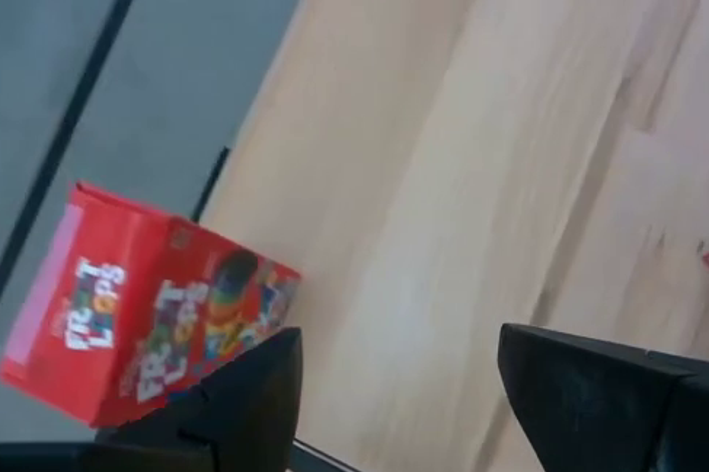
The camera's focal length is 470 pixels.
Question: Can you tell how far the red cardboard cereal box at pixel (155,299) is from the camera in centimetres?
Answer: The red cardboard cereal box at pixel (155,299) has a depth from the camera of 15.5cm.

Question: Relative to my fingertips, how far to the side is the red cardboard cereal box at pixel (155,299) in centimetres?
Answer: The lateral offset of the red cardboard cereal box at pixel (155,299) from the gripper fingertips is 7.7cm left.

